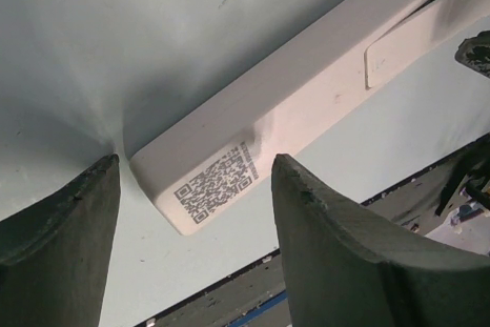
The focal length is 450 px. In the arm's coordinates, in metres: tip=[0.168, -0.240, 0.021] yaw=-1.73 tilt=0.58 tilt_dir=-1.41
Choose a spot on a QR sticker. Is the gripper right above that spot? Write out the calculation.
QR sticker: at (227, 177)
Where the gripper would land: (194, 164)
Gap right in the image ≈ 0.009 m
Gap up in the image ≈ -0.006 m
Image right, in the arm's axes = (cos(yaw), sin(yaw)) = (cos(-1.73), sin(-1.73)) = (-0.159, -0.987)
Image up, in the arm's axes = (-sin(yaw), cos(yaw)) = (0.987, -0.159)
Move = gap right · image right + gap up · image up = 0.009 · (-0.159, -0.987) + (-0.006) · (0.987, -0.159) = (-0.007, -0.008) m
New position = tip + move = (0.168, -0.240) + (-0.007, -0.008) = (0.161, -0.248) m
Length of the move = √((-0.007)² + (-0.008)²) = 0.011 m
Lined up (within 0.02 m)? 0.011 < 0.02, so yes
